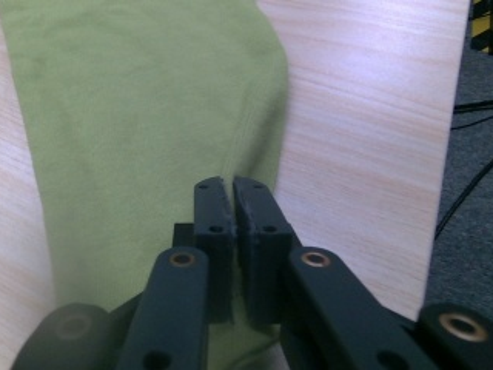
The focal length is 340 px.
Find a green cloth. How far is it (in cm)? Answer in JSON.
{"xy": [151, 77], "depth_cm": 15.0}
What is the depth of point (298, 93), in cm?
14.3
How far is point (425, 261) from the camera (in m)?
0.109
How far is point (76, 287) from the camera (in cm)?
9.2
